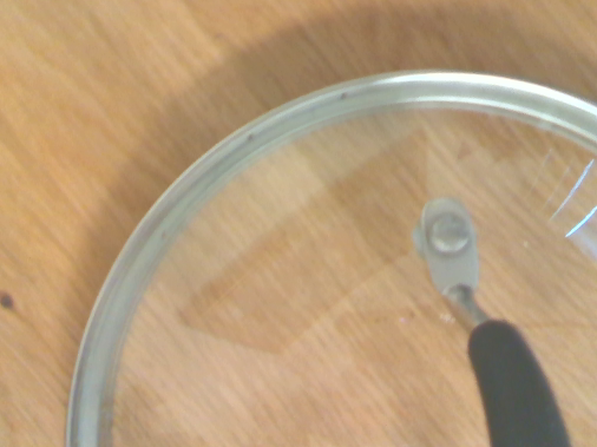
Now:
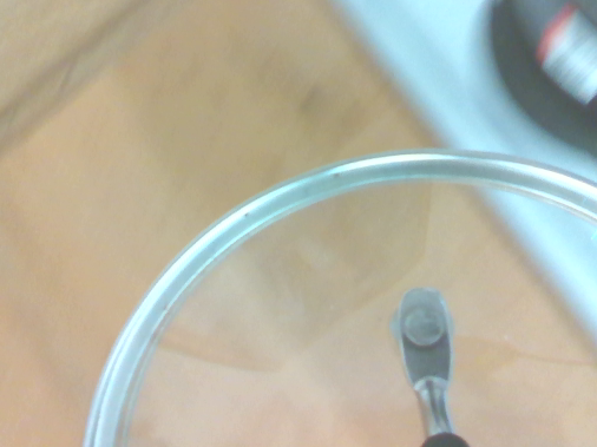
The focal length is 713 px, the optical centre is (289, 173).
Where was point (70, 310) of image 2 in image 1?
out of view
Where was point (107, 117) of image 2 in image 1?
out of view
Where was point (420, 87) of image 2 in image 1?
out of view
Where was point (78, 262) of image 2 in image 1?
out of view
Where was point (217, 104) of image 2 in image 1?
out of view
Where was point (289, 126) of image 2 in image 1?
out of view
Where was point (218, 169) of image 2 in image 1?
out of view
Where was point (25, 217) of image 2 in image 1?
out of view
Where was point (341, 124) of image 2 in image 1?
out of view
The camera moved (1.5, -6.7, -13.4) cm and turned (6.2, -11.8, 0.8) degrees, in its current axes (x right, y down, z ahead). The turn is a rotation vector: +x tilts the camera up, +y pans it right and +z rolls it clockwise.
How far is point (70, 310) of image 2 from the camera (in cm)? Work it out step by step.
Match in image 1: out of view, so can't triangulate
Depth by eye ≈ 35.5 cm
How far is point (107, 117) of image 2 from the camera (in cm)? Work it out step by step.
Match in image 1: out of view, so can't triangulate
Depth by eye ≈ 36.9 cm
